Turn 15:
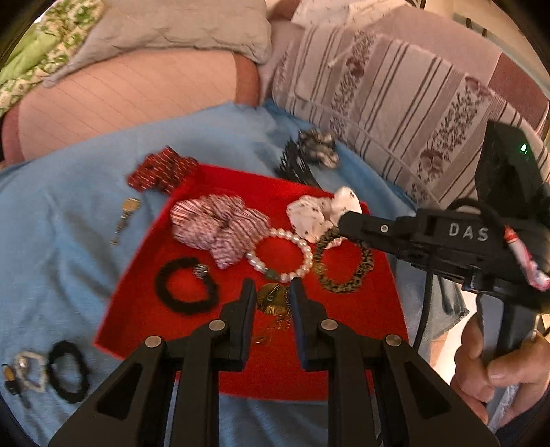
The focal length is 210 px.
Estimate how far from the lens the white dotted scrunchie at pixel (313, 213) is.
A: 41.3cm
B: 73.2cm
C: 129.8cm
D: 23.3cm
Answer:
D: 23.3cm
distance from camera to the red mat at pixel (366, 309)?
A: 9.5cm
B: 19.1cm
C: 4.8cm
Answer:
B: 19.1cm
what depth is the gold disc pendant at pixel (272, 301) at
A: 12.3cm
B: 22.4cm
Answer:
A: 12.3cm
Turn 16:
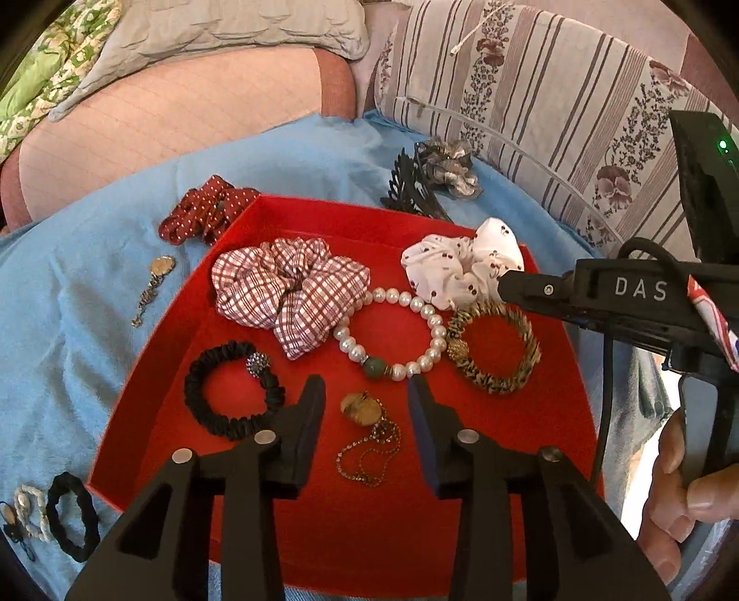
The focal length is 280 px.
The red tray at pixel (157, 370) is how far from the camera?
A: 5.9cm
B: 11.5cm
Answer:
B: 11.5cm
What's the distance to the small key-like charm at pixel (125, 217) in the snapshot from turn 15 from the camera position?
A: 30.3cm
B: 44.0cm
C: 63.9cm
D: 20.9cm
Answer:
D: 20.9cm
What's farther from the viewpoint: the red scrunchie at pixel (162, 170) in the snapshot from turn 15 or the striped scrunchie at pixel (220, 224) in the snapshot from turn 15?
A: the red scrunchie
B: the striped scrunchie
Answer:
A: the red scrunchie
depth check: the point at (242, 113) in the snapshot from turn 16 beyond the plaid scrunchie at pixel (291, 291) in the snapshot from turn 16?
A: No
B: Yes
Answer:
B: Yes
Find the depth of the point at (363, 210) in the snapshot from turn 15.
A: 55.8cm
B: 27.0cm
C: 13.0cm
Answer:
B: 27.0cm
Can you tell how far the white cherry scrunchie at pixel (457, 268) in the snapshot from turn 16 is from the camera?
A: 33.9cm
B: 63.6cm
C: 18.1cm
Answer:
C: 18.1cm
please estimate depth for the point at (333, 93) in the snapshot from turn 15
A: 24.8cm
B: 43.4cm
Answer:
B: 43.4cm
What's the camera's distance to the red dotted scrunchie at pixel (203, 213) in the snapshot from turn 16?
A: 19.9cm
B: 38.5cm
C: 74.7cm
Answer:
A: 19.9cm
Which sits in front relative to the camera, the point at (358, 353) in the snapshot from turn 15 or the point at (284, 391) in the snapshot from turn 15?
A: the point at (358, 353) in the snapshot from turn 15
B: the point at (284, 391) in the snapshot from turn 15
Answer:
A: the point at (358, 353) in the snapshot from turn 15
